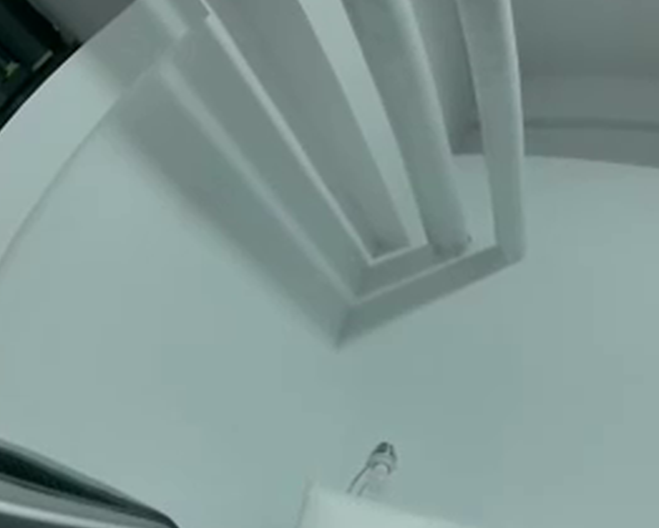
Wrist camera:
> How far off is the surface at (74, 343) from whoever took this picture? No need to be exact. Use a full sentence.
Relative to the camera, the surface at (74, 343) sits at a depth of 24 in.
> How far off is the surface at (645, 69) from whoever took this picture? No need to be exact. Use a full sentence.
Relative to the camera, the surface at (645, 69) sits at a depth of 62 in.
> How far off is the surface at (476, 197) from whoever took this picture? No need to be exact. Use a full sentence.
Relative to the camera, the surface at (476, 197) sits at a depth of 54 in.
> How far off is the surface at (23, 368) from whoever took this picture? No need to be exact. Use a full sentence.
Relative to the camera, the surface at (23, 368) sits at a depth of 21 in.
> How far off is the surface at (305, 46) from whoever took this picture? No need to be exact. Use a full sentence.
Relative to the camera, the surface at (305, 46) sits at a depth of 37 in.
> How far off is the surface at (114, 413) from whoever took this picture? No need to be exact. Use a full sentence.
Relative to the camera, the surface at (114, 413) sits at a depth of 26 in.
